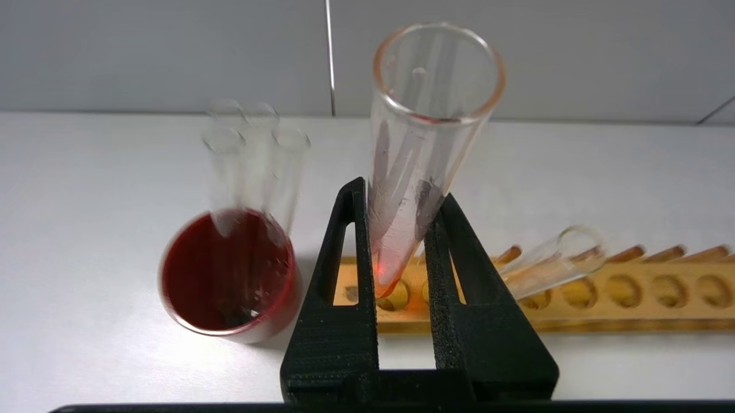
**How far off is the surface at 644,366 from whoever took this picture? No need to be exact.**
29 cm from the camera.

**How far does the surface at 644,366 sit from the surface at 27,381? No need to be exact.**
approx 48 cm

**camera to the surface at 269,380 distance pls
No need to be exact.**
Around 28 cm.

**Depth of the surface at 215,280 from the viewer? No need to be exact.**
27 cm or so.

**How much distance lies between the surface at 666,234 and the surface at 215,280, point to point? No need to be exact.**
About 40 cm.

